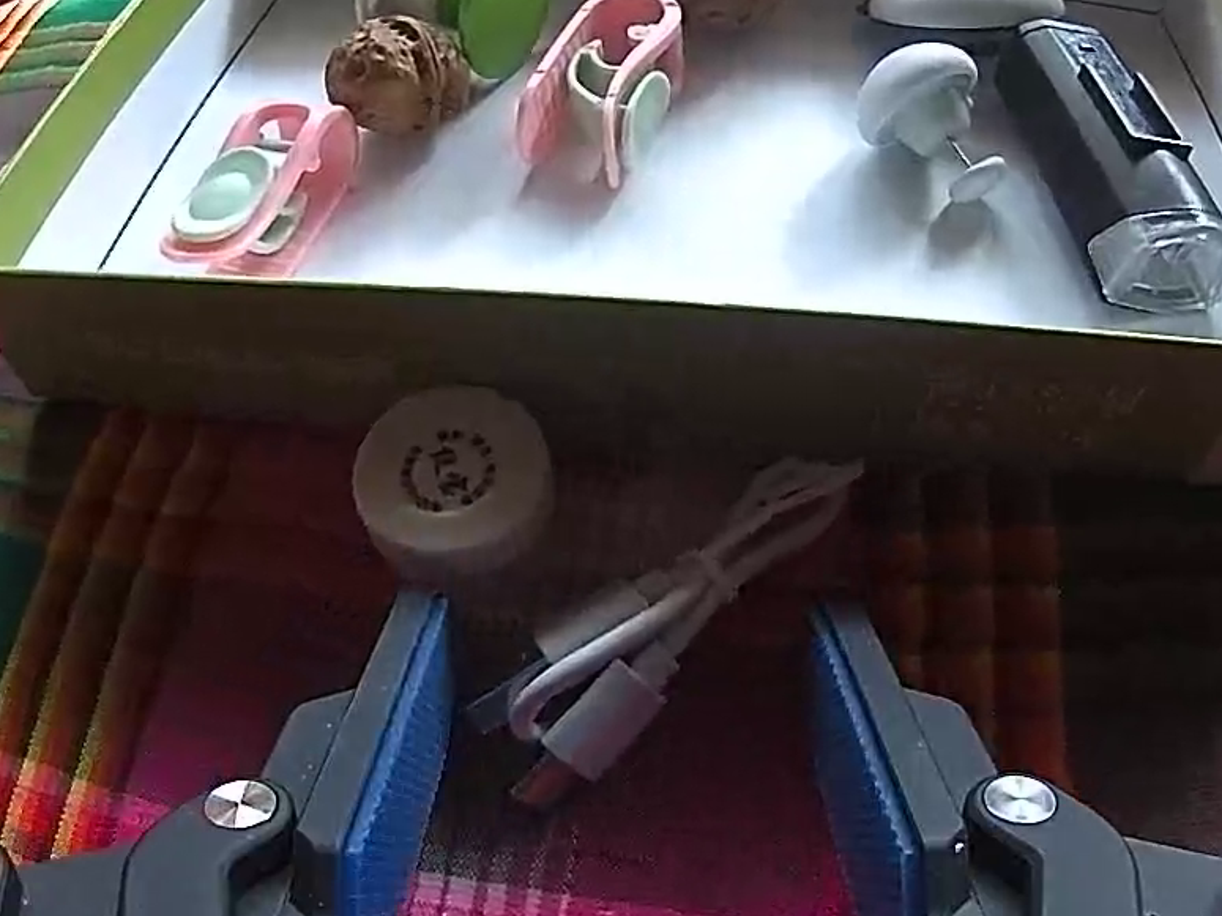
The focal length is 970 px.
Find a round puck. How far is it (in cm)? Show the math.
Position in the image: (453, 492)
Edge pixels: (354, 498), (552, 469)
Apparent span = sqrt((552 - 354)**2 + (498 - 469)**2) = 200 px
Actual span ~ 2.7 cm
Depth = focal length * actual span / apparent span = 970 * 2.7 / 200 = 13.1 cm
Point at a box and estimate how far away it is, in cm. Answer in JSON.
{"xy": [626, 358], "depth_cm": 12.5}
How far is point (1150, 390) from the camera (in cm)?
11.6
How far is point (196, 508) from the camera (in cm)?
14.5
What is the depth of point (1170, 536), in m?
0.13
